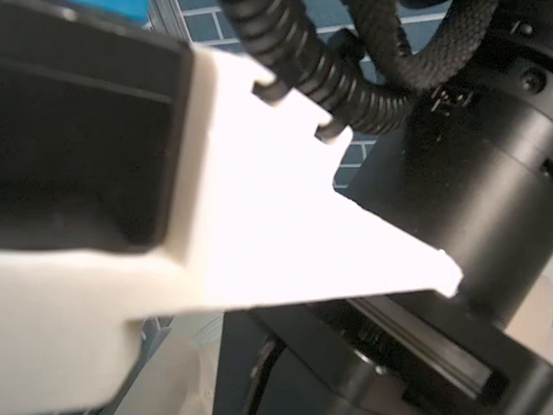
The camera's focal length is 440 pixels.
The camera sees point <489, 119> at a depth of 10.1 centimetres.
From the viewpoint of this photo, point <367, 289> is 7.6 centimetres away.
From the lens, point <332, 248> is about 7.0 centimetres away.
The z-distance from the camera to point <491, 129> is 10.0 centimetres.
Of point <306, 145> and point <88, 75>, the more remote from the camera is point <306, 145>.
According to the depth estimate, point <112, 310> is 5.3 centimetres from the camera.
